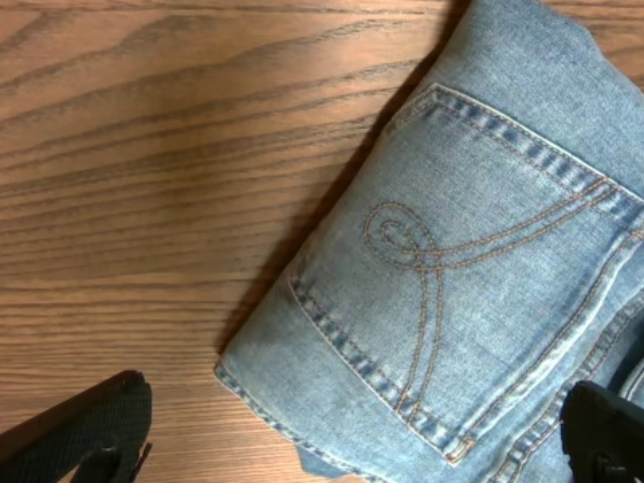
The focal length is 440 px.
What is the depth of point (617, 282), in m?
0.198
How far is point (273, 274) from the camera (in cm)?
23.2
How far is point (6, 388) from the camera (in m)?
0.238
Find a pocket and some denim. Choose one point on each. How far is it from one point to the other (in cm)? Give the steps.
Pocket: pixel (463, 255), depth ≈ 18.1 cm
Denim: pixel (502, 256), depth ≈ 18.1 cm
Difference across the image ≈ 1.6 cm
Depth difference = 18.1 − 18.1 = 0.0 cm
Distance = √(difference across the image² + depth difference²) = √(1.6² + 0.0²) = 1.6 cm
